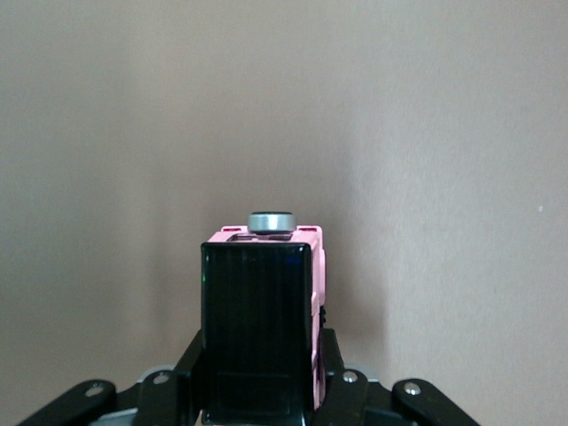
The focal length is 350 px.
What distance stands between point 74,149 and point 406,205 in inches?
7.12

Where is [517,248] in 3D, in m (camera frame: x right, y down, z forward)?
(0.109, 0.015, 0.160)

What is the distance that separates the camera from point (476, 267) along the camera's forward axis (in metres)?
0.16

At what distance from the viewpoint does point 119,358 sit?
0.18 metres

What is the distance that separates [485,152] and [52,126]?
0.23 metres

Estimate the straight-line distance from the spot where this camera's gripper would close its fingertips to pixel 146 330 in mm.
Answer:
67

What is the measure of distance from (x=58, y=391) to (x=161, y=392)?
0.13 metres

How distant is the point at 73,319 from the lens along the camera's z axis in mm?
188

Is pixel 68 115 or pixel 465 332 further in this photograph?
pixel 68 115

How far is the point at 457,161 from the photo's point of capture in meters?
0.16

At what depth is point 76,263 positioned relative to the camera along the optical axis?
0.19 meters

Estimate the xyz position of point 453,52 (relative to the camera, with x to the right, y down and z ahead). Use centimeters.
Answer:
(8.1, -8.0, 16.6)

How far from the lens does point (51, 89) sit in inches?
7.58

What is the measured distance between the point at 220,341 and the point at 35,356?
0.14m

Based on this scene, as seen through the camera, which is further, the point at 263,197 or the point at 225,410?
the point at 263,197

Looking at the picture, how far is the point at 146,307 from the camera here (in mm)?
183

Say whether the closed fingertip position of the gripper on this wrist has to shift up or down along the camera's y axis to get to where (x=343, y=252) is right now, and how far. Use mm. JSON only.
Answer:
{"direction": "up", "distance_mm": 45}

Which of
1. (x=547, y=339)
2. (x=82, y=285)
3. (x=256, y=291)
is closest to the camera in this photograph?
(x=256, y=291)

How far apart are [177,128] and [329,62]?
0.09 m

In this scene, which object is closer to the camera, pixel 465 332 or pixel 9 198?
pixel 465 332

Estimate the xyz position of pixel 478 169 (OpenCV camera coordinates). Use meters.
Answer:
(0.092, -0.023, 0.163)

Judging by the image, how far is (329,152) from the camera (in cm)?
17.2

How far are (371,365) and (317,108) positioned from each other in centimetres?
13.0

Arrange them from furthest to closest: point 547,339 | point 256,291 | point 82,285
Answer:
point 82,285 → point 547,339 → point 256,291

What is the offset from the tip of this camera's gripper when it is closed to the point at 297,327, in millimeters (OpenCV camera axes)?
(14, -23, -43)

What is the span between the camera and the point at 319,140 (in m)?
0.17

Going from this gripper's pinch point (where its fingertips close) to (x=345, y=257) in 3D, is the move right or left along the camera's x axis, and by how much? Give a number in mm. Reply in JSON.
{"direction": "right", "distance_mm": 39}
